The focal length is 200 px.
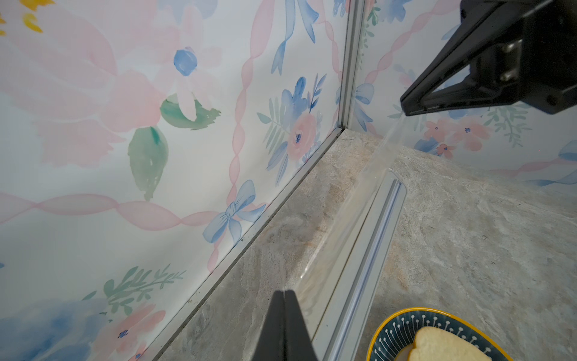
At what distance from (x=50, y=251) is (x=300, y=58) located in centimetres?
47.7

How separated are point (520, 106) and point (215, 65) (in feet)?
2.15

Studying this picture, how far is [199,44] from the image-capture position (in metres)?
0.26

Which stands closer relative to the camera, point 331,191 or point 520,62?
point 520,62

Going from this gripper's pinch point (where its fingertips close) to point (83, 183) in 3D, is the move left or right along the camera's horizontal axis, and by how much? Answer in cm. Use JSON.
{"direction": "left", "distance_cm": 20.9}

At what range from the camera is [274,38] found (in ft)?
1.16

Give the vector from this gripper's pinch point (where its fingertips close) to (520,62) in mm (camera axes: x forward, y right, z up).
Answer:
(50, 170, 132)

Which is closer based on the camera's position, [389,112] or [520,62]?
[520,62]

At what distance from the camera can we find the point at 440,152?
0.61 m

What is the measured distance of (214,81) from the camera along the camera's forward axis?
290 mm

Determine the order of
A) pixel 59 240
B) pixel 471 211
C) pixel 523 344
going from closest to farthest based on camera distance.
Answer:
pixel 59 240, pixel 523 344, pixel 471 211

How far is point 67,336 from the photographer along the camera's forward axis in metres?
0.24

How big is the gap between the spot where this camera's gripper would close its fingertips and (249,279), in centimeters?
33.5

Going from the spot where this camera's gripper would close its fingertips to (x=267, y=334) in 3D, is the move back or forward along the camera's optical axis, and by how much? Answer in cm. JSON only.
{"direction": "back", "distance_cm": 2.8}

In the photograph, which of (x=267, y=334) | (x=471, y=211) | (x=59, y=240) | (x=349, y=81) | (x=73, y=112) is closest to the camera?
(x=267, y=334)

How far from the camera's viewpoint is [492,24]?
14.0 centimetres

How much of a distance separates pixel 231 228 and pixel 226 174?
0.408ft

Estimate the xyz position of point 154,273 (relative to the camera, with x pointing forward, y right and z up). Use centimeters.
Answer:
(31.7, -20.3, -13.2)

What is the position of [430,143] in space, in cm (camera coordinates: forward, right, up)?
(61.2, 44.3, 11.5)

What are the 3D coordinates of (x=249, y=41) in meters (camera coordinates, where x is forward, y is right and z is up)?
(0.315, -0.055, 0.208)

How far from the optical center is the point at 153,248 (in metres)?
0.30

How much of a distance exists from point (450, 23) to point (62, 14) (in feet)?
2.13

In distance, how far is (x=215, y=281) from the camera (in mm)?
405

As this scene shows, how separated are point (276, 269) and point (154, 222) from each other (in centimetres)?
23.2

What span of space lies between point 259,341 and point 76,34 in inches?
10.30

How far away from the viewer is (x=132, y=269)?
0.28 meters

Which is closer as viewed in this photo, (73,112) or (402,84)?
(73,112)
